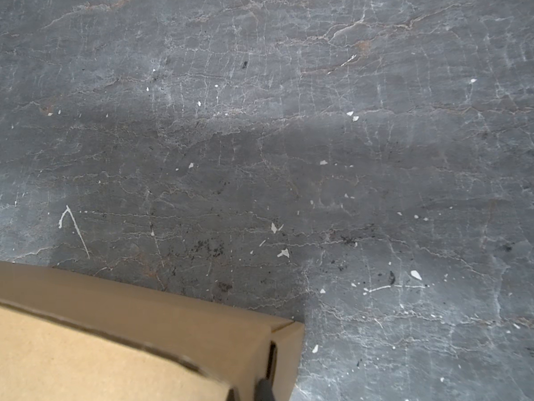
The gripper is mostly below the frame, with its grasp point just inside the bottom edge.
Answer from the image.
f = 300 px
Relative to where the jaws point in the wrist view, the cardboard at pixel [115, 366] is 1.7 cm up.
To bring the tool in line with the cardboard at pixel [115, 366], nudge it left.
